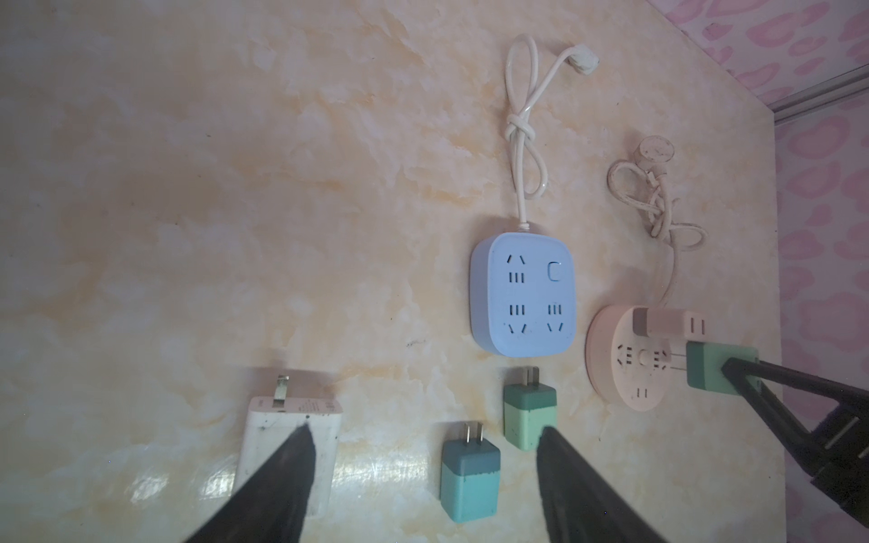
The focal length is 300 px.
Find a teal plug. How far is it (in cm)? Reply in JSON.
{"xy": [472, 457], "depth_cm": 22.9}
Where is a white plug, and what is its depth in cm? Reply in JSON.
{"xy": [584, 59], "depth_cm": 32.1}
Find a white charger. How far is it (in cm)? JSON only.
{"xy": [276, 415], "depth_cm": 17.3}
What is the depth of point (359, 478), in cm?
21.9
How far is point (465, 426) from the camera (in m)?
0.26
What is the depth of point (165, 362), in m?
0.18
